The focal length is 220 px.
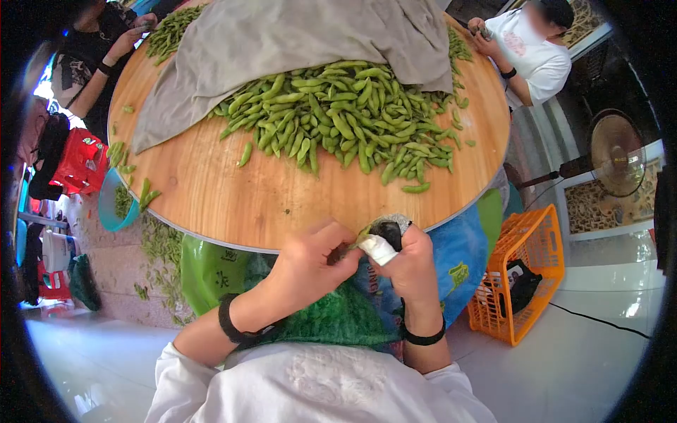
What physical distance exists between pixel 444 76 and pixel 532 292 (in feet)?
2.402

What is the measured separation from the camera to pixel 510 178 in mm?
1105

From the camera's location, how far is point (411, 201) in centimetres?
31.5

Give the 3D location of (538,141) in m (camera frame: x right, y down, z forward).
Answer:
(1.535, -0.617, 1.055)

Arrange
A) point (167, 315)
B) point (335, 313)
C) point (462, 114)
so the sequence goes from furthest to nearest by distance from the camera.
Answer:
point (167, 315) → point (462, 114) → point (335, 313)

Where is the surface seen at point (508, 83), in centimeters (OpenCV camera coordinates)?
(60.3, -49.6, 47.8)

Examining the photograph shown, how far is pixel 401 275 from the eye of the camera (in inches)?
8.65

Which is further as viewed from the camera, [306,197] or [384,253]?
[306,197]

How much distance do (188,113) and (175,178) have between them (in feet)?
0.384

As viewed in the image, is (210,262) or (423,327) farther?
(210,262)

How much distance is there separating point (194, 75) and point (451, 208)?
1.692 ft

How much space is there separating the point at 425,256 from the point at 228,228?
0.812 feet

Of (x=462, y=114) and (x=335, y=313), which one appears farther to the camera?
(x=462, y=114)

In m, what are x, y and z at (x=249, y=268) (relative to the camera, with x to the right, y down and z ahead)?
(-0.175, 0.091, 0.381)

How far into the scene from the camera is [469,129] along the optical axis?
0.360 m

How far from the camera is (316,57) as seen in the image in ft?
0.733

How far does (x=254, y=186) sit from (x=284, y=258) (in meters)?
0.125

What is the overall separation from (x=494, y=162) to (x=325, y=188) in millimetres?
361

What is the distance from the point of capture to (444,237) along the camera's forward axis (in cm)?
38.7

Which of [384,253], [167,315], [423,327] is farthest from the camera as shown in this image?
[167,315]

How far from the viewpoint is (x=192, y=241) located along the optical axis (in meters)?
0.331

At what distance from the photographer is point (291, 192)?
286 mm

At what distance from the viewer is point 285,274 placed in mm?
199
